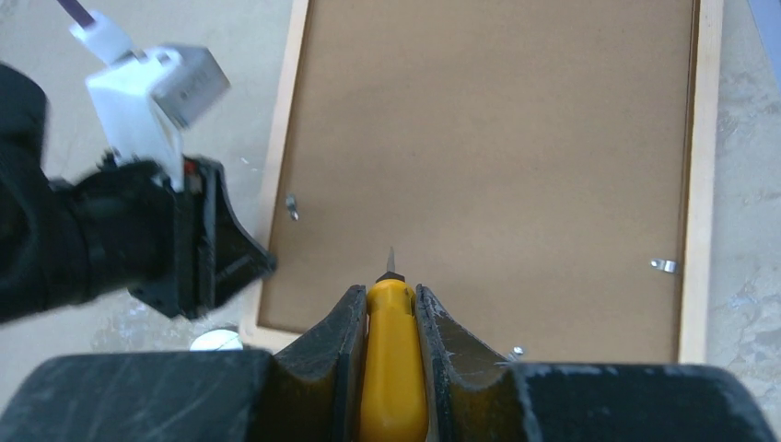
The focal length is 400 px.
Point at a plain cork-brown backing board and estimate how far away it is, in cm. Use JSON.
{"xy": [492, 131], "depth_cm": 31.3}
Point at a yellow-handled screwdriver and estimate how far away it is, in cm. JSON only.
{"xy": [394, 412], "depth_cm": 8.7}
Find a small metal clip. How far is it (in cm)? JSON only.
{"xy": [668, 266], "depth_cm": 28.4}
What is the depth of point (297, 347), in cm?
8.7
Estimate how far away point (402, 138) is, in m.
0.326
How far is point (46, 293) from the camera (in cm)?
17.8
